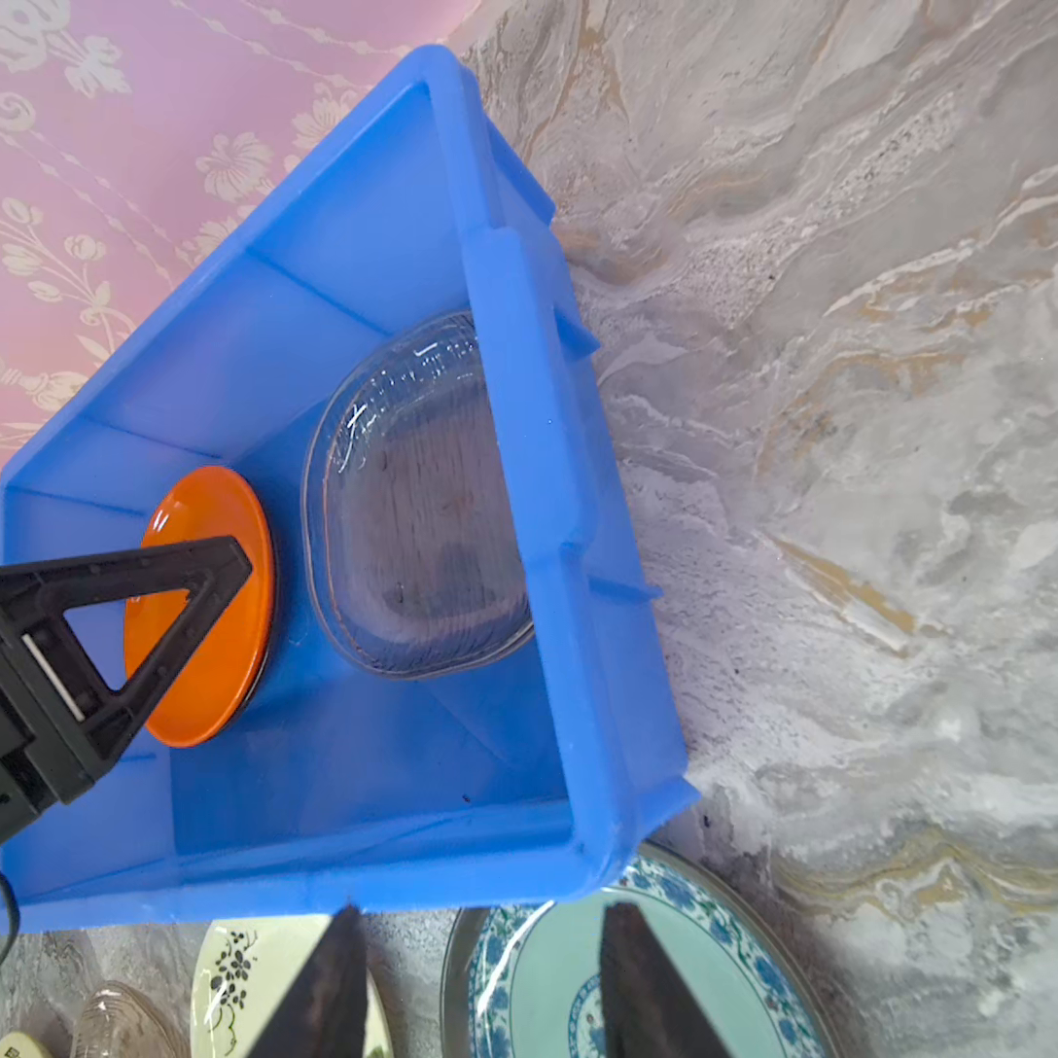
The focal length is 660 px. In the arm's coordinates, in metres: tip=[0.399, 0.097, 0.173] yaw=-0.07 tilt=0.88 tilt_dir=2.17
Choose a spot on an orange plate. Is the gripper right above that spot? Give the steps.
Orange plate: pixel (213, 504)
Where the gripper would land: (759, 802)
Error right in the picture ≈ -0.284 m
Error up in the picture ≈ 0.137 m
Picture right, in the arm's axes = (cos(yaw), sin(yaw)) = (cos(-0.07), sin(-0.07)) = (0.998, -0.070)
Picture up, in the arm's axes = (-sin(yaw), cos(yaw)) = (0.070, 0.998)
Move = error right · picture right + error up · picture up = -0.284 · (0.998, -0.070) + 0.137 · (0.070, 0.998) = (-0.274, 0.157) m
New position = tip + move = (0.399, 0.097) + (-0.274, 0.157) = (0.125, 0.254) m
Length of the move = √((-0.274)² + 0.157²) = 0.316 m
Lined up (within 0.02 m)? 0.316 ≥ 0.02, so no
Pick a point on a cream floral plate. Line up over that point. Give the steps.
Cream floral plate: pixel (252, 958)
Where the gripper would land: (759, 802)
Error right in the picture ≈ -0.269 m
Error up in the picture ≈ -0.098 m
Picture right, in the arm's axes = (cos(yaw), sin(yaw)) = (cos(-0.07), sin(-0.07)) = (0.998, -0.070)
Picture up, in the arm's axes = (-sin(yaw), cos(yaw)) = (0.070, 0.998)
Move = error right · picture right + error up · picture up = -0.269 · (0.998, -0.070) + (-0.098) · (0.070, 0.998) = (-0.275, -0.079) m
New position = tip + move = (0.399, 0.097) + (-0.275, -0.079) = (0.124, 0.018) m
Length of the move = √((-0.275)² + (-0.079)²) = 0.286 m
Lined up before moving (within 0.02 m)? 0.286 ≥ 0.02, so no
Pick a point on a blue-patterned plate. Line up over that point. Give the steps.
Blue-patterned plate: pixel (523, 1018)
Where the gripper would land: (759, 802)
Error right in the picture ≈ -0.097 m
Error up in the picture ≈ -0.086 m
Picture right, in the arm's axes = (cos(yaw), sin(yaw)) = (cos(-0.07), sin(-0.07)) = (0.998, -0.070)
Picture up, in the arm's axes = (-sin(yaw), cos(yaw)) = (0.070, 0.998)
Move = error right · picture right + error up · picture up = -0.097 · (0.998, -0.070) + (-0.086) · (0.070, 0.998) = (-0.103, -0.079) m
New position = tip + move = (0.399, 0.097) + (-0.103, -0.079) = (0.296, 0.018) m
Length of the move = √((-0.103)² + (-0.079)²) = 0.130 m
Lined up before moving (within 0.02 m)? 0.130 ≥ 0.02, so no
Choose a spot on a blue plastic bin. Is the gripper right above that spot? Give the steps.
Blue plastic bin: pixel (485, 784)
Where the gripper would land: (759, 802)
Error right in the picture ≈ -0.110 m
Error up in the picture ≈ -0.002 m
Picture right, in the arm's axes = (cos(yaw), sin(yaw)) = (cos(-0.07), sin(-0.07)) = (0.998, -0.070)
Picture up, in the arm's axes = (-sin(yaw), cos(yaw)) = (0.070, 0.998)
Move = error right · picture right + error up · picture up = -0.110 · (0.998, -0.070) + (-0.002) · (0.070, 0.998) = (-0.110, 0.006) m
New position = tip + move = (0.399, 0.097) + (-0.110, 0.006) = (0.289, 0.103) m
Length of the move = √((-0.110)² + 0.006²) = 0.110 m
Lined up (within 0.02 m)? 0.110 ≥ 0.02, so no
